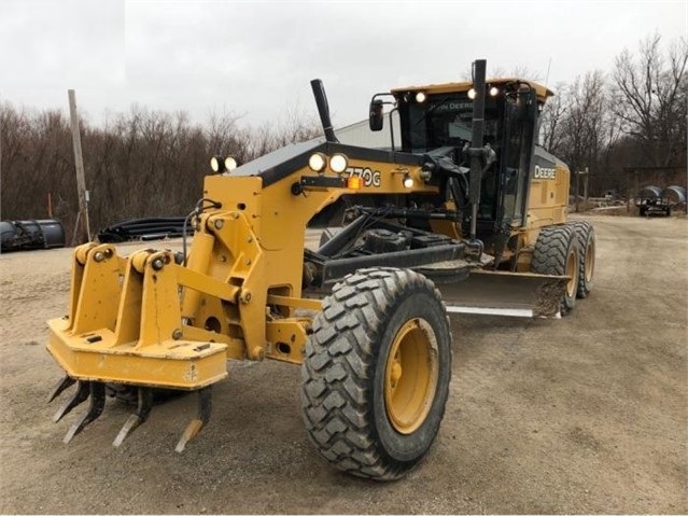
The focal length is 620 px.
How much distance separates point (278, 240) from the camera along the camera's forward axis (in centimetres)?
388

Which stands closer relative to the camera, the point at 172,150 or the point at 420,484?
the point at 420,484

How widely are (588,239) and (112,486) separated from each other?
7.17 metres

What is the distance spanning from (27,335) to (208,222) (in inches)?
158

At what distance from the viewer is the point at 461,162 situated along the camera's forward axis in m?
6.54

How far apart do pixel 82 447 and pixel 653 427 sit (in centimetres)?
376

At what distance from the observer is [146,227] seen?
17.9m

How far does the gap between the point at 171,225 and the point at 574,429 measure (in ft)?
51.7

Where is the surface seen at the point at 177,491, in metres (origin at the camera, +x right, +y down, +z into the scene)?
(-0.88, 1.23, 3.28)

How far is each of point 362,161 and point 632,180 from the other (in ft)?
109

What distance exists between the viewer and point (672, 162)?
47.5 m

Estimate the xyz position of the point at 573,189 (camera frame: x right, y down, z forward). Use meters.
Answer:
(15.36, -4.61, 41.75)

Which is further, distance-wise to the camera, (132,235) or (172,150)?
(172,150)

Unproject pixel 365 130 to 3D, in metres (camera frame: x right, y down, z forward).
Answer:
(0.95, -5.60, 27.48)

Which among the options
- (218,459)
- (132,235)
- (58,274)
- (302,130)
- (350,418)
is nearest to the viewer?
(350,418)

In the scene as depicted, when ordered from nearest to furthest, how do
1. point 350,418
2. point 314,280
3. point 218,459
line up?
point 350,418 → point 218,459 → point 314,280

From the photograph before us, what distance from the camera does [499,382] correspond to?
512cm

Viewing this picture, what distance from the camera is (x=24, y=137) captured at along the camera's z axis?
21688 millimetres

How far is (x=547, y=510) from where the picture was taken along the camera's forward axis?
10.4 feet

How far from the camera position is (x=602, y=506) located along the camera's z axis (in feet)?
10.6

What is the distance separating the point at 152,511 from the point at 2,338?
13.9ft

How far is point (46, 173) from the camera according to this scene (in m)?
21.2

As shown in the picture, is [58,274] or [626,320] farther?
[58,274]
